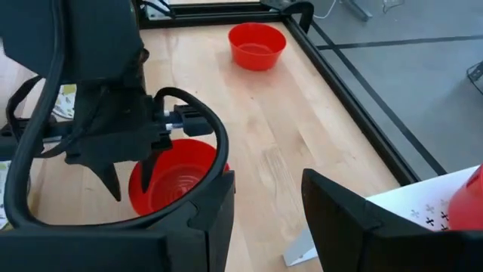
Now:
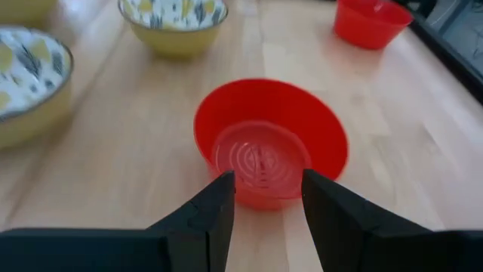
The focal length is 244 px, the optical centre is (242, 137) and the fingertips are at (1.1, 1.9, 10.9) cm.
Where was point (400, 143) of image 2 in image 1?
[281, 152]
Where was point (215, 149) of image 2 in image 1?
[147, 197]
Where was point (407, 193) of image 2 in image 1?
[284, 190]
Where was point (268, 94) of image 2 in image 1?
[179, 150]
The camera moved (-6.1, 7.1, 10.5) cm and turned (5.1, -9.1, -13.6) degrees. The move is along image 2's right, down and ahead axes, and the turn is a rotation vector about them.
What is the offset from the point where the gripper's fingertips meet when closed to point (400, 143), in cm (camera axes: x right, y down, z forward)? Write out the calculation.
In image 1: (281, 152)
Lens distortion: small
With the camera's turn undone = (281, 152) rotated by (-5.1, 9.1, 13.6) degrees = (315, 189)
Parallax in x = 315 − 400 = -85 px
Pixels from centre = 315 − 242 = 73 px
Depth = (focal length × move right − pixels from centre × move ahead) / parallax = (244 × (-6.1) − 73 × 10.5) / (-85) = (-1488.4 − 766.5) / (-85) = -2254.9 / (-85) = 26.5 cm
Right of the camera ≈ 17.3 cm
Down from the camera ≈ 0.7 cm
Offset = (right, down, depth) − fingertips = (17.3, 0.7, 26.5) − (1.1, 1.9, 10.9) = (16.2, -1.2, 15.6) cm
Between the fingers? no
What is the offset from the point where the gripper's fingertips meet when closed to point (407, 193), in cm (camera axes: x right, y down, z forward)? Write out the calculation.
In image 1: (284, 190)
Lens distortion: small
With the camera's turn undone = (284, 190) rotated by (-5.1, 9.1, 13.6) degrees = (309, 229)
Parallax in x = 309 − 407 = -98 px
Pixels from centre = 309 − 242 = 67 px
Depth = (focal length × move right − pixels from centre × move ahead) / parallax = (244 × (-6.1) − 67 × 10.5) / (-98) = (-1488.4 − 703.5) / (-98) = -2191.9 / (-98) = 22.4 cm
Right of the camera ≈ 15.4 cm
Down from the camera ≈ 5.2 cm
Offset = (right, down, depth) − fingertips = (15.4, 5.2, 22.4) − (1.1, 1.9, 10.9) = (14.3, 3.3, 11.5) cm
Between the fingers? no
